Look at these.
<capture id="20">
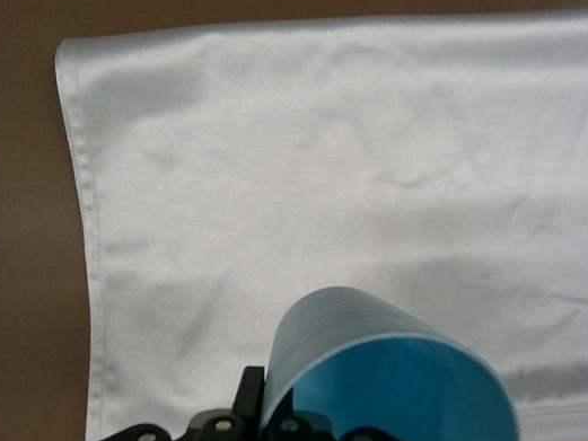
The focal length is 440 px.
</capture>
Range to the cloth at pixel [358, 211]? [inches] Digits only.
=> 13.6
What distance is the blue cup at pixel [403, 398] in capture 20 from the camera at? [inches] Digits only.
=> 7.5
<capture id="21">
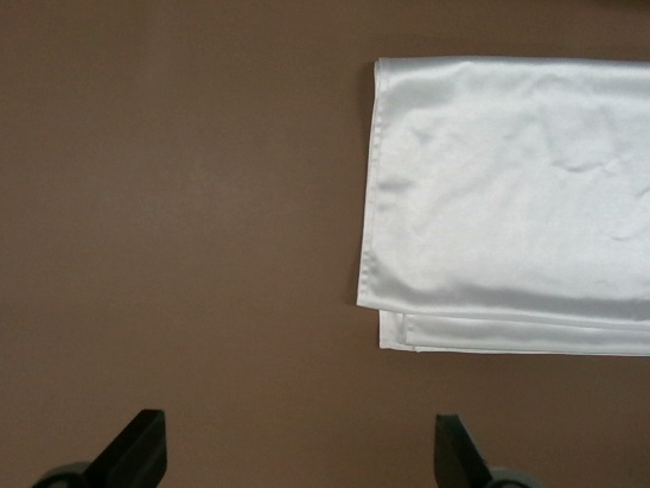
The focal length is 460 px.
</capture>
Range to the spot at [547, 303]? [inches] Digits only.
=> 22.2
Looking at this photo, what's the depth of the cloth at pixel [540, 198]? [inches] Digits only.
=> 22.3
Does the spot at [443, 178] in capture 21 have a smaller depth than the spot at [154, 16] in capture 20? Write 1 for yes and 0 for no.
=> 0
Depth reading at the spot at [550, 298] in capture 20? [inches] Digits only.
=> 14.0
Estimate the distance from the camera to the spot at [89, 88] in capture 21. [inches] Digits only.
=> 23.3
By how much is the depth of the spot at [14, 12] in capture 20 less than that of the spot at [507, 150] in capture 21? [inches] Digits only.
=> 9.4
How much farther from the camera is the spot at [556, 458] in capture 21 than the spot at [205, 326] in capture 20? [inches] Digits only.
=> 9.5
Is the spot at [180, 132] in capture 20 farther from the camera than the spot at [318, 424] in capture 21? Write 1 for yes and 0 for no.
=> 0
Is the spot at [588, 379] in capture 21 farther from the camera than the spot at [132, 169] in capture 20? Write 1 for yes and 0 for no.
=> 1
